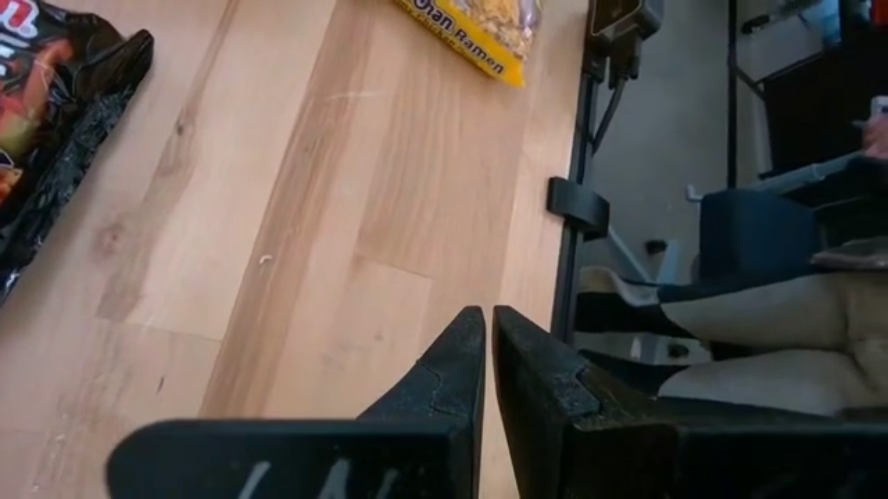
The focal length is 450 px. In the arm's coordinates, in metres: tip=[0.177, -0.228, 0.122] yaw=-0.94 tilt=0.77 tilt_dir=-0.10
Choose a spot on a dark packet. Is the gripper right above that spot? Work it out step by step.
Dark packet: pixel (72, 67)
Spot straight below the gripper: (326, 336)
Error right in the image ≈ -0.105 m
Error up in the image ≈ 0.095 m
Image right, in the arm's axes = (cos(yaw), sin(yaw)) = (cos(-0.94), sin(-0.94)) = (0.590, -0.808)
Image up, in the arm's axes = (-sin(yaw), cos(yaw)) = (0.808, 0.590)
Move = error right * image right + error up * image up = -0.105 * (0.590, -0.808) + 0.095 * (0.808, 0.590) = (0.015, 0.141) m
New position = tip + move = (0.177, -0.228) + (0.015, 0.141) = (0.192, -0.087) m
Length of the move = sqrt(0.015^2 + 0.141^2) = 0.142 m
Lined up (within 0.02 m)? 0.142 >= 0.02, so no
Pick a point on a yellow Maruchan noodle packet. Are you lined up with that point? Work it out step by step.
Yellow Maruchan noodle packet: pixel (486, 27)
Spot straight below the gripper: (326, 336)
Error right in the image ≈ 0.074 m
Error up in the image ≈ 0.176 m
Image right, in the arm's axes = (cos(yaw), sin(yaw)) = (cos(-0.94), sin(-0.94)) = (0.590, -0.808)
Image up, in the arm's axes = (-sin(yaw), cos(yaw)) = (0.808, 0.590)
Move = error right * image right + error up * image up = 0.074 * (0.590, -0.808) + 0.176 * (0.808, 0.590) = (0.186, 0.044) m
New position = tip + move = (0.177, -0.228) + (0.186, 0.044) = (0.363, -0.184) m
Length of the move = sqrt(0.186^2 + 0.044^2) = 0.191 m
Lined up (within 0.02 m)? 0.191 >= 0.02, so no
